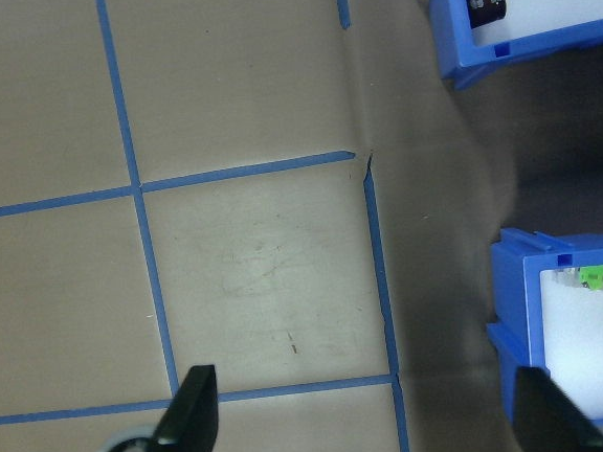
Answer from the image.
> please estimate depth for the button box at [517, 316]
Roughly 40.2cm.
> Where along the depth axis is pixel [381, 177], counting from the camera?
Approximately 48.6cm.
> Please report the distance between the lens and pixel [281, 262].
Around 51.0cm.
> Could you estimate how much farther pixel [519, 100] is from the camera than pixel [201, 431]?
33.3cm, approximately.
> Tell me the distance between the camera and pixel [21, 36].
It's 51.3cm away.
> what is distance of pixel [392, 175] to the camera
About 48.4cm.
